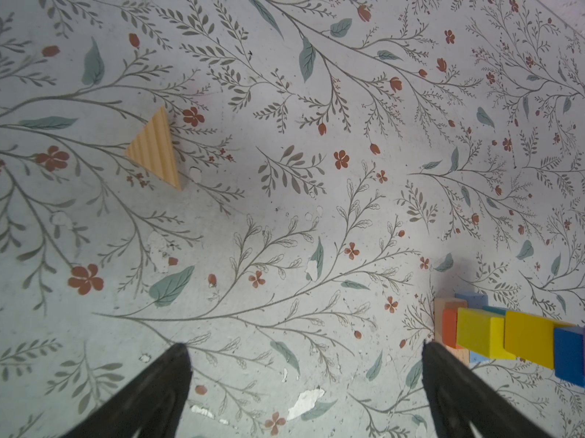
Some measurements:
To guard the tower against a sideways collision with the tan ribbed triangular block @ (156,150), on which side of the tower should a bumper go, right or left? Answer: left
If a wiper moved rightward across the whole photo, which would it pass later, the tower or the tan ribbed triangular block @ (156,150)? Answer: the tower
